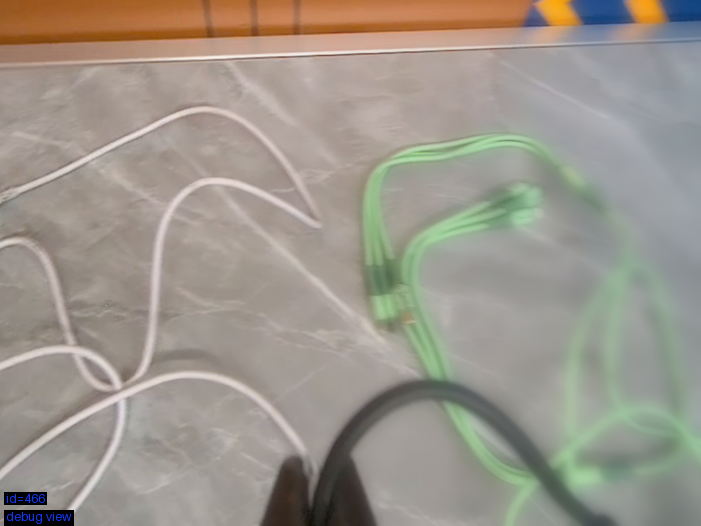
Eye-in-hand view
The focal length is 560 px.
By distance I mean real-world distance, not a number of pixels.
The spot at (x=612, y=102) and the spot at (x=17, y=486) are 18 in apart.
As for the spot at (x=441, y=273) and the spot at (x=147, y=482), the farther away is the spot at (x=441, y=273).
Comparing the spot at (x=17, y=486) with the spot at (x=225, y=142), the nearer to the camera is the spot at (x=17, y=486).
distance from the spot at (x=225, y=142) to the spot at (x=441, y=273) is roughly 7 in
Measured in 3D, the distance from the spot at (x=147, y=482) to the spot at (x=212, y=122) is 8 in.
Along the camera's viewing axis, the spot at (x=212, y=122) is 15 in out.
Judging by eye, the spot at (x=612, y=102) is 17 in from the camera.
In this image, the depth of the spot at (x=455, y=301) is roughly 14 in.
